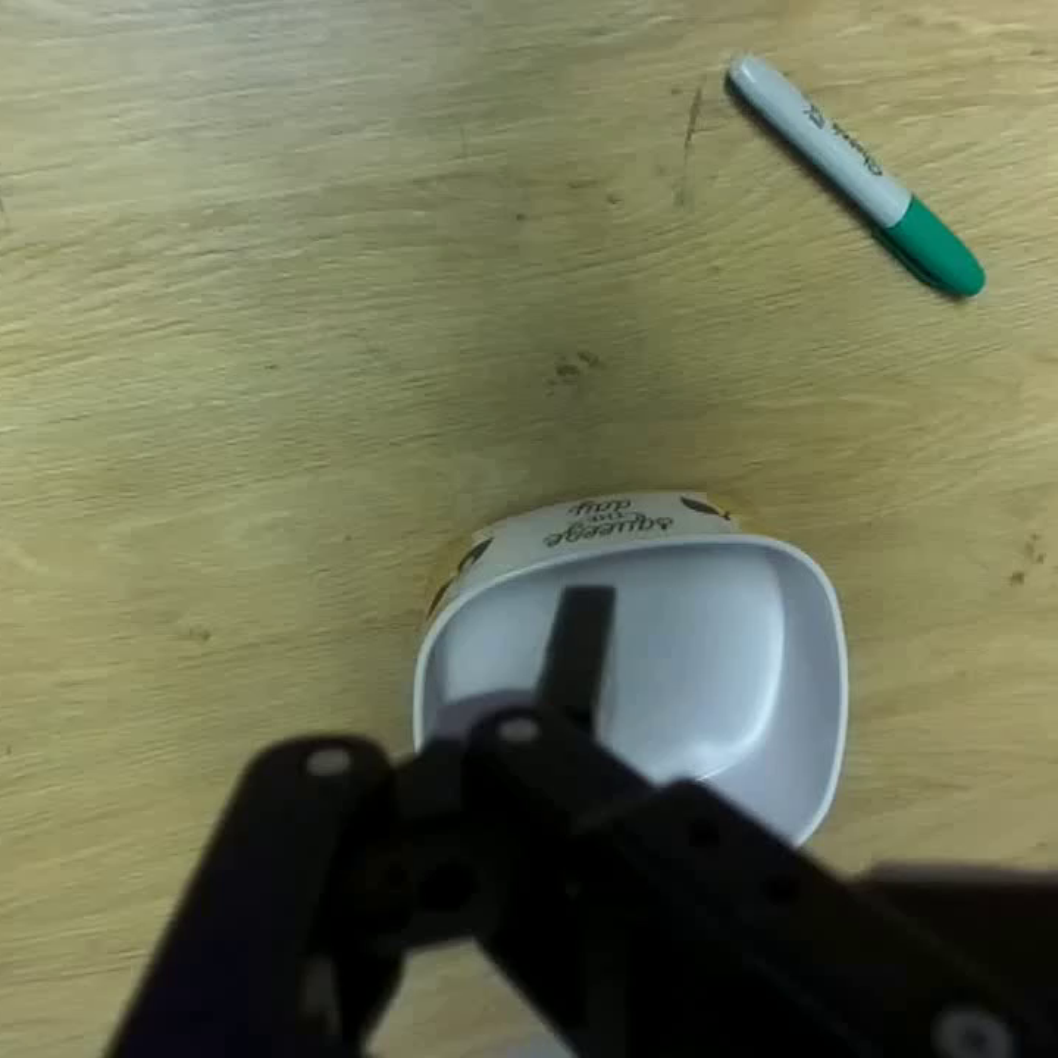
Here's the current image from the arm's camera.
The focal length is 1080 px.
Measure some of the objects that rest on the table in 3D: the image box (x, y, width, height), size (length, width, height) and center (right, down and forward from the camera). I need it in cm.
green marker: [727, 54, 259, 243], [13.8, 2.0, 2.0], [12.8, -13.3, 40.5] cm

